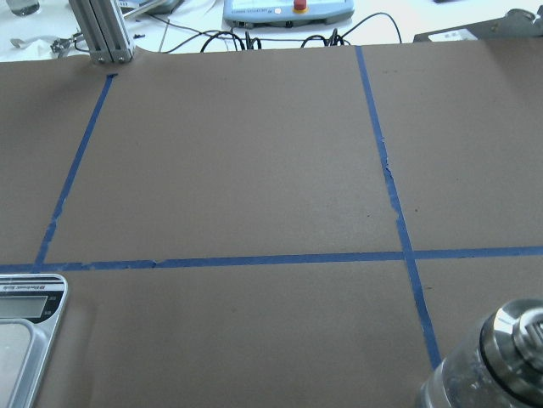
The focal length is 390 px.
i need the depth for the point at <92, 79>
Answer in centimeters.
That's 62.1 cm.
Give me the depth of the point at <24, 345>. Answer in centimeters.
About 33.4 cm from the camera.
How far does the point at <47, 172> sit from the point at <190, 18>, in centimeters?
Around 58.9 cm.
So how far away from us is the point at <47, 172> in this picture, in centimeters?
Roughly 50.3 cm from the viewpoint.
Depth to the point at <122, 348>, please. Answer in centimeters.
About 36.1 cm.
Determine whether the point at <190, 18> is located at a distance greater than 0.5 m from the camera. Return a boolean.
true
